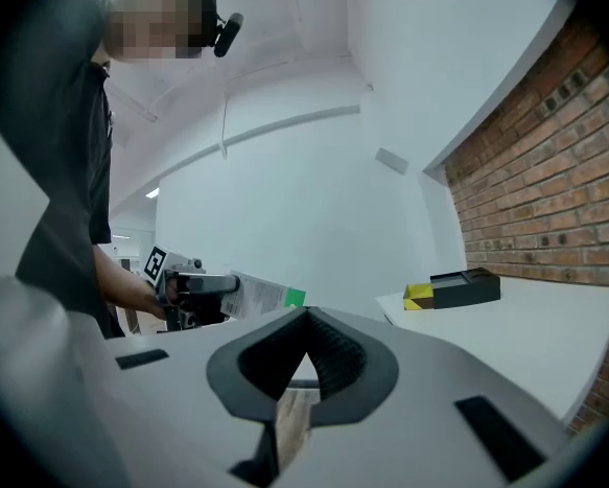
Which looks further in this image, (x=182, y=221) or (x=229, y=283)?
(x=182, y=221)

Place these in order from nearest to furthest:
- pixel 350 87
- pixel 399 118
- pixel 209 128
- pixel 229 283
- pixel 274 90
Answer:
pixel 229 283 < pixel 399 118 < pixel 350 87 < pixel 274 90 < pixel 209 128

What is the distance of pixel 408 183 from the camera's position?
898mm

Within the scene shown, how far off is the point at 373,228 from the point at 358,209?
0.16 meters

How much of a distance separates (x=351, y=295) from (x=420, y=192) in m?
0.78

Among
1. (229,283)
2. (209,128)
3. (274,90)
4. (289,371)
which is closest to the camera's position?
(289,371)

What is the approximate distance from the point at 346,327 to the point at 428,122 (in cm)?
104.8

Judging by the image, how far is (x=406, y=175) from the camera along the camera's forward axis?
2.947 feet

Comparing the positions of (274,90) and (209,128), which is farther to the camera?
(209,128)

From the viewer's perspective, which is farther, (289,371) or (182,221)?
(182,221)

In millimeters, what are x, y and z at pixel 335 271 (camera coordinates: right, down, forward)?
(203, 179, 1009)

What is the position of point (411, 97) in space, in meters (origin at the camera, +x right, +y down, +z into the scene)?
(0.626, -0.855, 0.582)

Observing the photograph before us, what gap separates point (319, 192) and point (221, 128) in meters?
1.25

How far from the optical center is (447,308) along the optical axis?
0.42 metres

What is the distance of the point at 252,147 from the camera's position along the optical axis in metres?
1.21

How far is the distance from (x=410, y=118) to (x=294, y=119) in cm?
91.7

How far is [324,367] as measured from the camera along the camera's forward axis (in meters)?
0.09

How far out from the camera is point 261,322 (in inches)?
3.52

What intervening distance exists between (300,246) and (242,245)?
450mm

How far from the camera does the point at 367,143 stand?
101.8 cm

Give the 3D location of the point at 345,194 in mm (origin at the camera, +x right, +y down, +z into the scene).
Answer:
(282, -339, 1030)

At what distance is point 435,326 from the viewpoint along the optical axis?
35.0cm

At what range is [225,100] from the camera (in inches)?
51.10
